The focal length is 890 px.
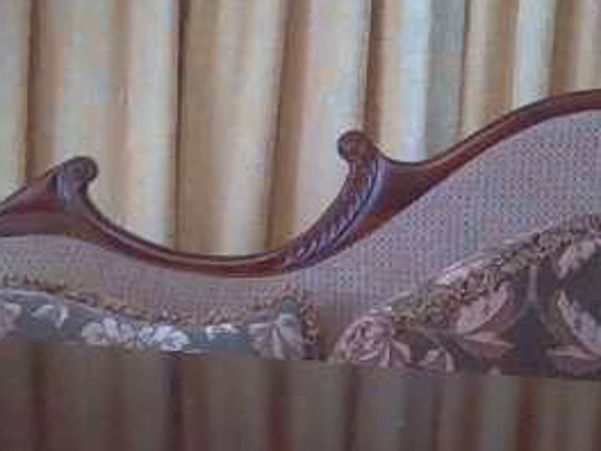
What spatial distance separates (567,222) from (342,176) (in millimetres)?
836

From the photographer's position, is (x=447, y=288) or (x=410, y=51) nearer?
(x=447, y=288)

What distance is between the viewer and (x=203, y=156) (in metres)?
2.359

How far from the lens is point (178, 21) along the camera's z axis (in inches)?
90.44

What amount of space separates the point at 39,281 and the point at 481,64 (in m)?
1.220

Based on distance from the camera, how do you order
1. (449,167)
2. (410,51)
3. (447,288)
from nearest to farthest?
(447,288), (449,167), (410,51)

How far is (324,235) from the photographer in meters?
1.794

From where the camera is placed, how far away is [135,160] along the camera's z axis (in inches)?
92.62

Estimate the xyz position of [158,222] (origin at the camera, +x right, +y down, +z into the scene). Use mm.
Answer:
(-367, -7, 2314)

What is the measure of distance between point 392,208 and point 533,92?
67.4cm

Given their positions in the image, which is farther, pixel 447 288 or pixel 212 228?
pixel 212 228

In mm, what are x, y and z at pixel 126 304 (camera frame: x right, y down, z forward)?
(-321, 146, 1644)

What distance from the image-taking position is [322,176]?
90.64 inches

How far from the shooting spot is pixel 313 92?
7.565 feet

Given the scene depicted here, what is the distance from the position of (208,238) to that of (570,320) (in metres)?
1.161

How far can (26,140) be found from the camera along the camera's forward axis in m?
2.379

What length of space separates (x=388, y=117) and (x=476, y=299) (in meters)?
0.865

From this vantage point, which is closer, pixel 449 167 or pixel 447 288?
pixel 447 288

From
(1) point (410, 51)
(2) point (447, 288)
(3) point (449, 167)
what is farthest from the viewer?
(1) point (410, 51)

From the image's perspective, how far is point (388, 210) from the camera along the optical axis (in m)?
1.783

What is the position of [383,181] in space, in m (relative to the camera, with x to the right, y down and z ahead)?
(0.166, -0.087, 1.789)

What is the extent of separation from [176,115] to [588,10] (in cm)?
106.6

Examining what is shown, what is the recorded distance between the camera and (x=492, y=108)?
227.7 centimetres
